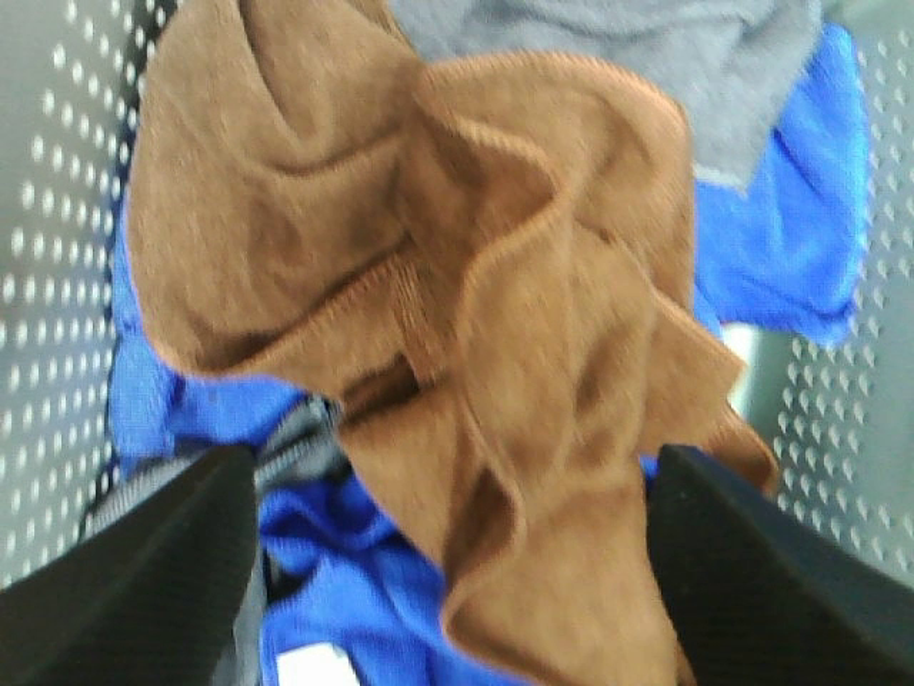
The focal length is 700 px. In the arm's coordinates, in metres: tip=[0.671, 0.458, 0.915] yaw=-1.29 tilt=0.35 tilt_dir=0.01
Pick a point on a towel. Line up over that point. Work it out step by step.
Towel: pixel (471, 316)
Spot straight below the gripper: (419, 411)
Error right in the image ≈ 0.007 m
Error up in the image ≈ 0.029 m
Image right, in the arm's axes = (cos(yaw), sin(yaw)) = (cos(-1.29), sin(-1.29)) = (0.277, -0.961)
Image up, in the arm's axes = (-sin(yaw), cos(yaw)) = (0.961, 0.277)
Move = error right × image right + error up × image up = 0.007 × (0.277, -0.961) + 0.029 × (0.961, 0.277) = (0.030, 0.001) m
Goal = tip + move = (0.671, 0.458) + (0.030, 0.001) = (0.701, 0.459) m
Distance to move = √(0.030² + 0.001²) = 0.030 m
Lined up already (within 0.02 m)? 0.030 ≥ 0.02, so no
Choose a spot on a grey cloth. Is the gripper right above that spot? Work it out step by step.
Grey cloth: pixel (671, 59)
Spot straight below the gripper: (419, 411)
Error right in the image ≈ 0.090 m
Error up in the image ≈ 0.118 m
Image right, in the arm's axes = (cos(yaw), sin(yaw)) = (cos(-1.29), sin(-1.29)) = (0.277, -0.961)
Image up, in the arm's axes = (-sin(yaw), cos(yaw)) = (0.961, 0.277)
Move = error right × image right + error up × image up = 0.090 × (0.277, -0.961) + 0.118 × (0.961, 0.277) = (0.138, -0.054) m
Goal = tip + move = (0.671, 0.458) + (0.138, -0.054) = (0.809, 0.404) m
Distance to move = √(0.138² + (-0.054)²) = 0.148 m
Lined up (within 0.02 m)? 0.148 ≥ 0.02, so no
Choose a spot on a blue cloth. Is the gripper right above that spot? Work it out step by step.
Blue cloth: pixel (786, 230)
Spot straight below the gripper: (419, 411)
Error right in the image ≈ 0.141 m
Error up in the image ≈ 0.060 m
Image right, in the arm's axes = (cos(yaw), sin(yaw)) = (cos(-1.29), sin(-1.29)) = (0.277, -0.961)
Image up, in the arm's axes = (-sin(yaw), cos(yaw)) = (0.961, 0.277)
Move = error right × image right + error up × image up = 0.141 × (0.277, -0.961) + 0.060 × (0.961, 0.277) = (0.097, -0.119) m
Goal = tip + move = (0.671, 0.458) + (0.097, -0.119) = (0.768, 0.339) m
Distance to move = √(0.097² + (-0.119)²) = 0.154 m
Lined up (within 0.02 m)? 0.154 ≥ 0.02, so no
